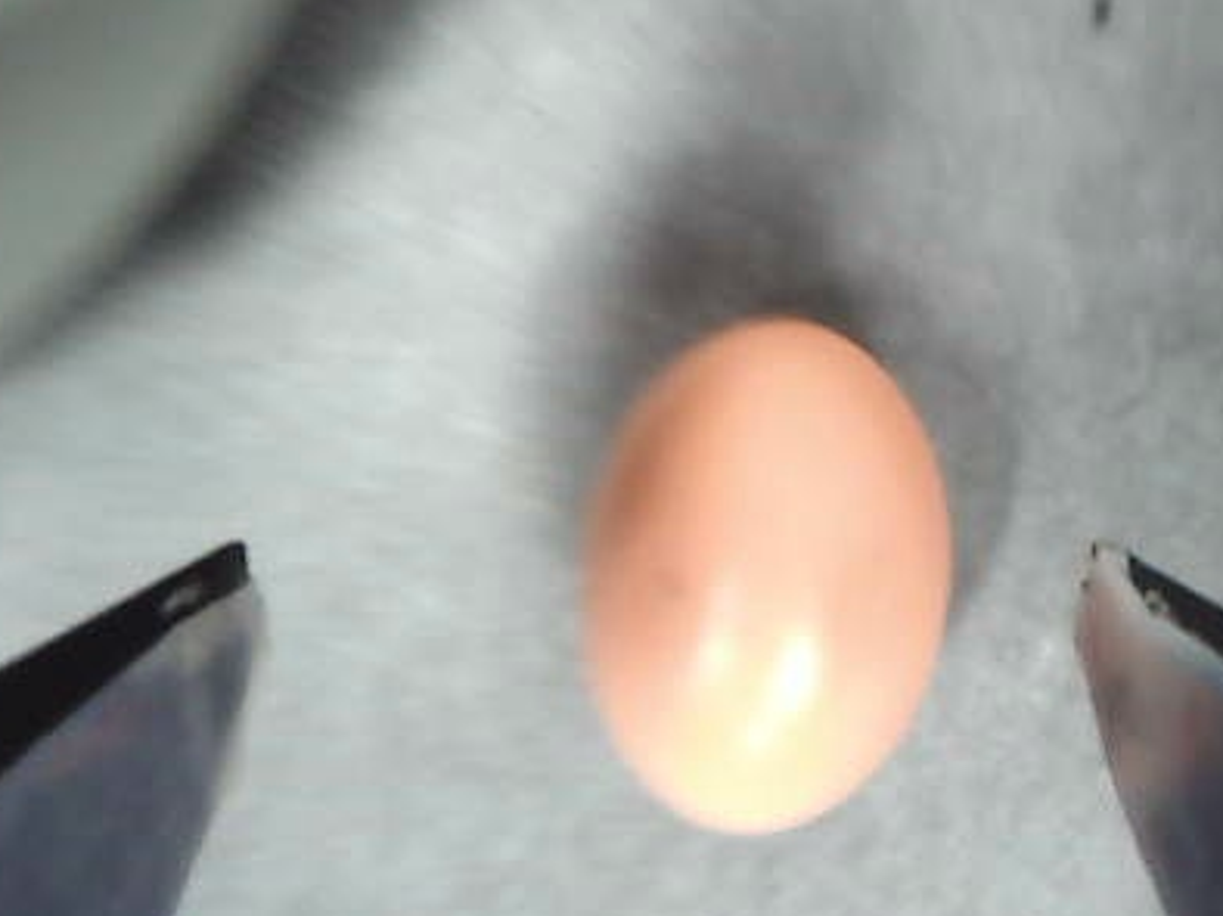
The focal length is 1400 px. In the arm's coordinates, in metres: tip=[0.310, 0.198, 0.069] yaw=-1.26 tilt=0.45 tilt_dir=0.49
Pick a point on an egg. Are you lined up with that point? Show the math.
Egg: at (771, 569)
Where the gripper would land: (687, 554)
Gap right in the image ≈ 0.009 m
Gap up in the image ≈ -0.002 m
Image right, in the arm's axes = (cos(yaw), sin(yaw)) = (cos(-1.26), sin(-1.26)) = (0.306, -0.952)
Image up, in the arm's axes = (-sin(yaw), cos(yaw)) = (0.952, 0.306)
Move = gap right × image right + gap up × image up = 0.009 × (0.306, -0.952) + (-0.002) × (0.952, 0.306) = (0.001, -0.009) m
Target = tip + move = (0.310, 0.198) + (0.001, -0.009) = (0.311, 0.189) m
Distance to move = √(0.001² + (-0.009)²) = 0.009 m
Lined up (within 0.02 m)? 0.009 < 0.02, so yes
